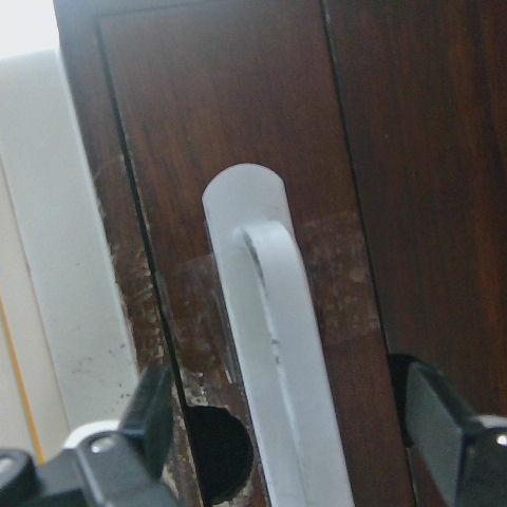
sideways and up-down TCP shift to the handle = Left: 9 mm, up: 37 mm.
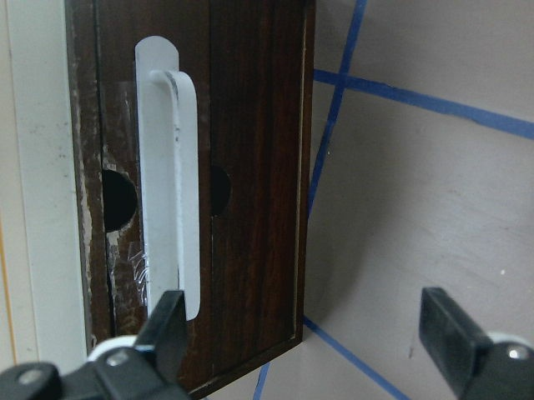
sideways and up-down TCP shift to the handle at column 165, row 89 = Left: 79 mm, up: 87 mm.
